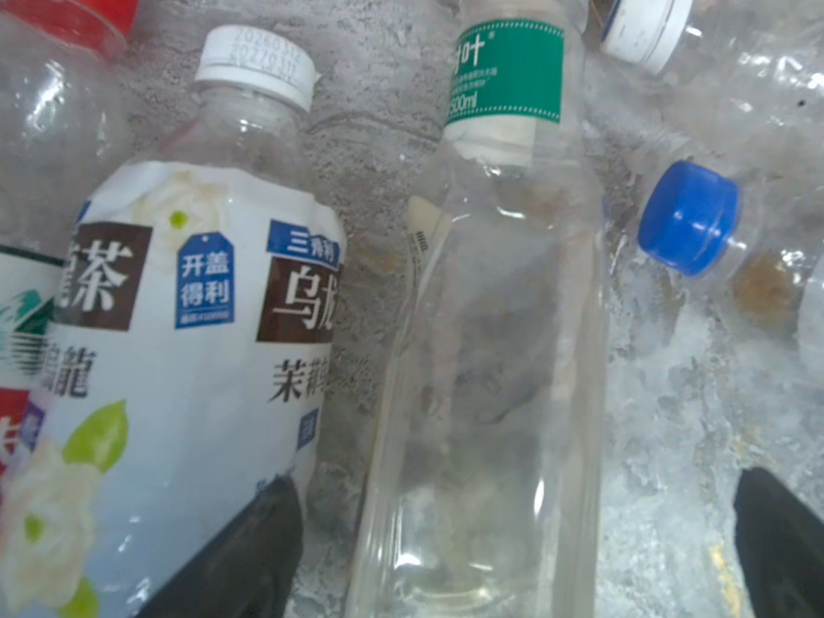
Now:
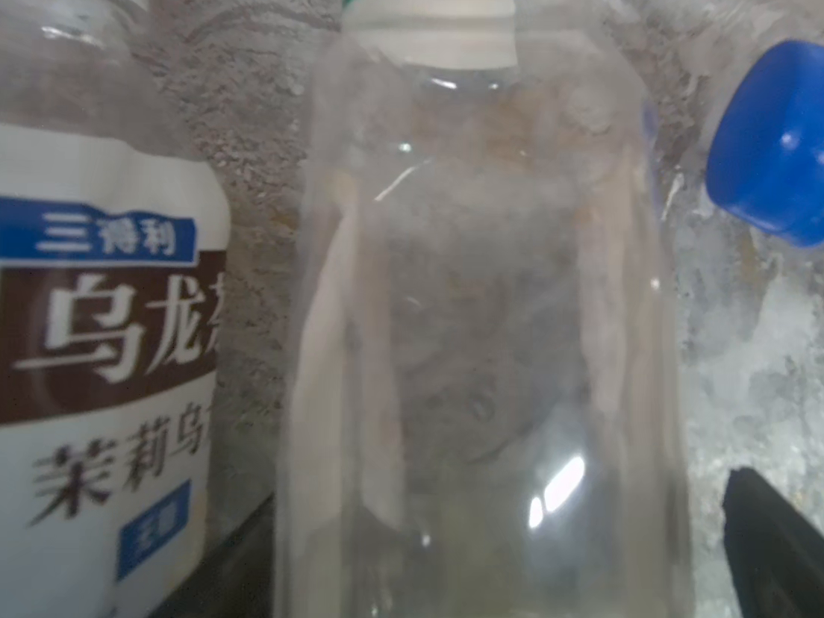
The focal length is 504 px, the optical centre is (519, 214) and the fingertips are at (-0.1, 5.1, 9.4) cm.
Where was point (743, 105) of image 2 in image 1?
[657, 196]
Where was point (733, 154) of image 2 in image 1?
[651, 223]
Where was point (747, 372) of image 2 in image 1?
[667, 367]
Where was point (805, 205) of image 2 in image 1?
[688, 250]
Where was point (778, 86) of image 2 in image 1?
[673, 186]
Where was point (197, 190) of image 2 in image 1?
[335, 227]
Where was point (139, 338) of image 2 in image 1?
[319, 306]
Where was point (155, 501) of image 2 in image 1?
[311, 410]
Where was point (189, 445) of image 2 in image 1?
[321, 385]
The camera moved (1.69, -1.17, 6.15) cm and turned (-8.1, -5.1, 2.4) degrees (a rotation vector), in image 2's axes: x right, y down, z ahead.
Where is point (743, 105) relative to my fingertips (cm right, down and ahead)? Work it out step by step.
Same point in image 1: (657, 196)
Lens distortion: small
Without the rotation = (657, 196) rotated by (8.1, 5.1, -2.4) degrees = (707, 115)
Disparity in x = 707 - 743 = -36 px
Pixels from centre = 707 - 519 = 188 px
Depth = (focal length · move right - pixels from centre · move ahead) / disparity = (504 · 1.69 - 188 · 6.15) / (-36) = (851.76 - 1156.2) / (-36) = -304.44 / (-36) = 8.5 cm
Right of the camera ≈ 3.8 cm
Down from the camera ≈ -1.7 cm
From the fingertips = (right, down, depth) - fingertips = (3.8, -1.7, 8.5) - (-0.1, 5.1, 9.4) = (3.9, -6.8, -0.9) cm
Would closing now pinch that exact spot? no
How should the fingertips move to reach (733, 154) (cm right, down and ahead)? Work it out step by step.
Same point in image 1: (651, 223)
Lens distortion: small
Without the rotation = (651, 223) rotated by (8.1, 5.1, -2.4) degrees = (700, 144)
Disparity in x = 700 - 733 = -33 px
Pixels from centre = 700 - 519 = 181 px
Depth = (focal length · move right - pixels from centre · move ahead) / disparity = (504 · 1.69 - 181 · 6.15) / (-33) = (851.76 - 1113.15) / (-33) = -261.39 / (-33) = 7.9 cm
Right of the camera = (x - centre x) · depth / focal length = (733 - 519) · 7.9 / 504 = 3.4 cm
Down from the camera = (y - centre y) · depth / focal length = (154 - 214) · 7.9 / 504 = -0.9 cm
From the fingertips = (right, down, depth) - fingertips = (3.4, -0.9, 7.9) - (-0.1, 5.1, 9.4) = (3.5, -6.0, -1.5) cm
Would closing now pinch that exact spot? no
